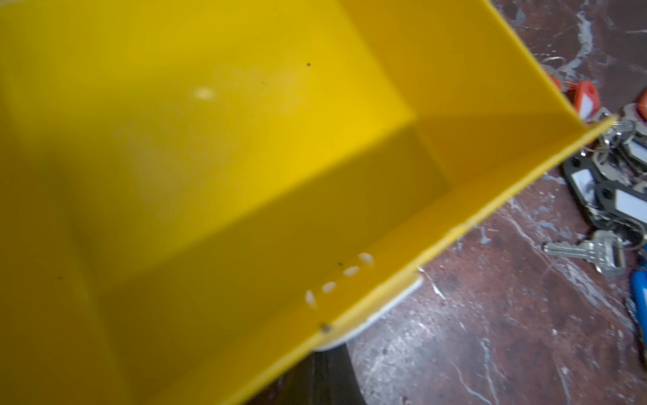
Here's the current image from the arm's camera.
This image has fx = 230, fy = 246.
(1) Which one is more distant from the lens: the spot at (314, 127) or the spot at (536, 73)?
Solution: Seen from the camera, of the spot at (314, 127) and the spot at (536, 73) the further one is the spot at (314, 127).
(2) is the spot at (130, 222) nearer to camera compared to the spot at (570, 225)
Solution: Yes
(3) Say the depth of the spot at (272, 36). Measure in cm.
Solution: From the lens, the spot at (272, 36) is about 13.4 cm away.
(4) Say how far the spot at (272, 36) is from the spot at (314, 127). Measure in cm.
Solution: Between the spot at (272, 36) and the spot at (314, 127), the distance is 5.9 cm.
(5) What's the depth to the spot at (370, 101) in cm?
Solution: Along the camera's viewing axis, the spot at (370, 101) is 13.6 cm out.
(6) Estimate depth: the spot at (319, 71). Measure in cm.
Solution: From the lens, the spot at (319, 71) is about 13.5 cm away.
